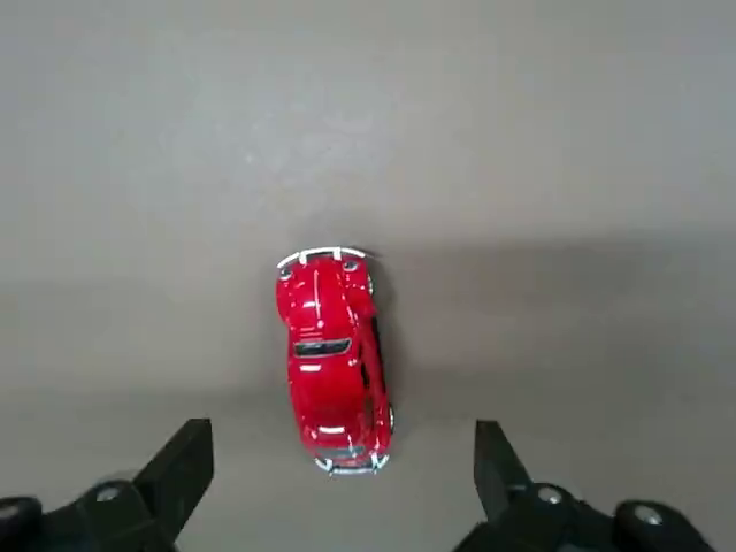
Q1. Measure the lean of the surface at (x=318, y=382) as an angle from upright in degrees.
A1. Roughly 85 degrees

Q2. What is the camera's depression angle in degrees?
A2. Roughly 78 degrees

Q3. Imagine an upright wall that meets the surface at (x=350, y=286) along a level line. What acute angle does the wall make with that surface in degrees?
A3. Roughly 61 degrees

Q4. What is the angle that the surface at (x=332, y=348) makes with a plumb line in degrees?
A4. Roughly 55 degrees

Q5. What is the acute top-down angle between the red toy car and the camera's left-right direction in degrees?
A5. Roughly 80 degrees

